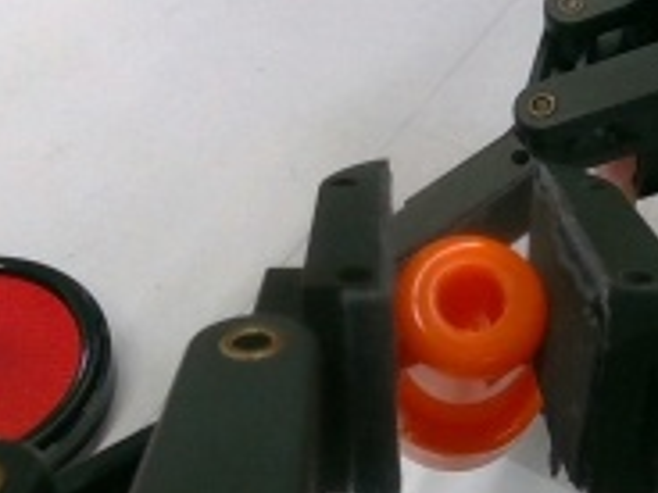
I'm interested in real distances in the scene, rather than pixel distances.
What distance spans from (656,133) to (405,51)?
0.19 metres

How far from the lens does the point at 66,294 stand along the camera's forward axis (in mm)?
211

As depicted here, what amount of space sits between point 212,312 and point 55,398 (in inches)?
1.98

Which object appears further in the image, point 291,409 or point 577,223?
point 577,223

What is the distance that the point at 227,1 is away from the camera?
331 mm

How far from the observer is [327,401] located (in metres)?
0.09

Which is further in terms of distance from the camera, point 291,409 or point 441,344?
point 441,344

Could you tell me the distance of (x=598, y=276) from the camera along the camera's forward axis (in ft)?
0.28

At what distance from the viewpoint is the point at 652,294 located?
0.08m

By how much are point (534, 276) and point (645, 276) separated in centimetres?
2.2

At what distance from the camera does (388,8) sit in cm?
33.7

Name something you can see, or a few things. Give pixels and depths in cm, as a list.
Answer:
- small orange bottle [470,344]: 10.0 cm

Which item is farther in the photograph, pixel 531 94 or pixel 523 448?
pixel 523 448

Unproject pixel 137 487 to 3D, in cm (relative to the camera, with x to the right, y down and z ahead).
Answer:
(-1.5, 1.9, 6.2)

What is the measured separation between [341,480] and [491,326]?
2.9 centimetres

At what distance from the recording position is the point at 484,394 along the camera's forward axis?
10.5 cm

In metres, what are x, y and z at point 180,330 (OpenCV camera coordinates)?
(-0.041, 0.024, 0.221)

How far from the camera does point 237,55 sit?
307 millimetres
